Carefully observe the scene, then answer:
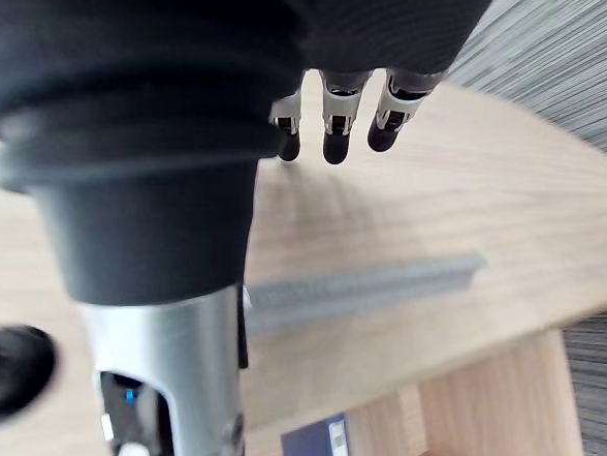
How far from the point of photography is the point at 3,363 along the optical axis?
0.084m

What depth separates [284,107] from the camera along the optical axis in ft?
0.453

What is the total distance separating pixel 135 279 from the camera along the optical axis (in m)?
0.054

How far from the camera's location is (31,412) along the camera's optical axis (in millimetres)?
81

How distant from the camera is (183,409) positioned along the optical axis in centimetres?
5.9

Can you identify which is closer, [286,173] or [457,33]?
[457,33]

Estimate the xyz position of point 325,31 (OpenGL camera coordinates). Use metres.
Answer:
(0.005, 0.043, -0.069)

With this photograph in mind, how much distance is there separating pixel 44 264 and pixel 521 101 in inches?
32.10

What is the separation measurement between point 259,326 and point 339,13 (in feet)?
0.248

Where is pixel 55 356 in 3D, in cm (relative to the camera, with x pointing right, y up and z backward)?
(-7.6, -3.9, -9.1)

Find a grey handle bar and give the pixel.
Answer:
(368, 287)

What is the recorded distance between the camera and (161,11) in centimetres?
4.4

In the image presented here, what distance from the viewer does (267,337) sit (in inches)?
3.22

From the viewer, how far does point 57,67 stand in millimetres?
43

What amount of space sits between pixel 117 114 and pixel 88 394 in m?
0.086

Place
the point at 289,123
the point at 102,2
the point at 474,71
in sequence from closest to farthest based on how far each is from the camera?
the point at 102,2 < the point at 289,123 < the point at 474,71

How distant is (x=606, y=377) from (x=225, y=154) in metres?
0.808

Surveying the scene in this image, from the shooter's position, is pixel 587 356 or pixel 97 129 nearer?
pixel 97 129
